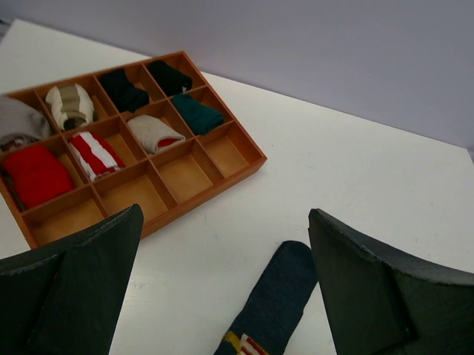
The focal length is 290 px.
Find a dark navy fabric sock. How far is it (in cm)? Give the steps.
Position in the image: (269, 318)
Edge pixels: (250, 294), (297, 322)
Size in the image = √((297 - 250)² + (322 - 294)²) = 55 px
True size ≈ 8.1 cm
Depth = focal length · true size / size in the image = 290 · 8.1 / 55 = 42.7 cm
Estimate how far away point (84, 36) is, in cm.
53.9
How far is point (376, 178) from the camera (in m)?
0.626
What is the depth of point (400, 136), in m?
0.725
